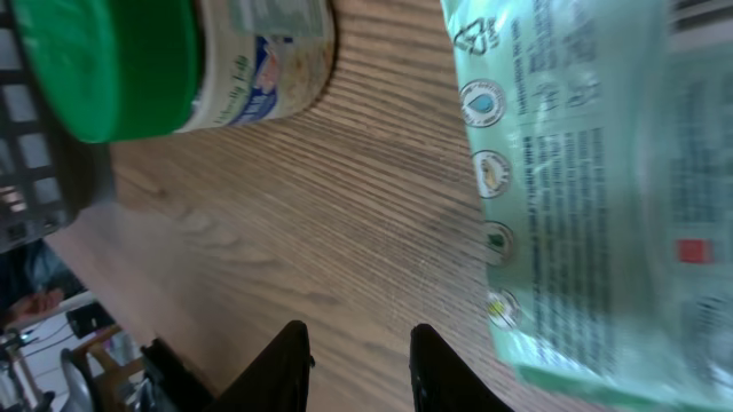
- Could you work out the 3D offset from the gripper's fingertips to the green lid? Three numbers please, in cm, along the camera axes: x forward, y left, z up.
= (-0.2, 6.4, 7.5)
- If the gripper's fingertips are the origin and the axes are the camera's (x forward, y left, z up), what are the jar's coordinates in cm?
= (0.7, 5.7, 7.2)
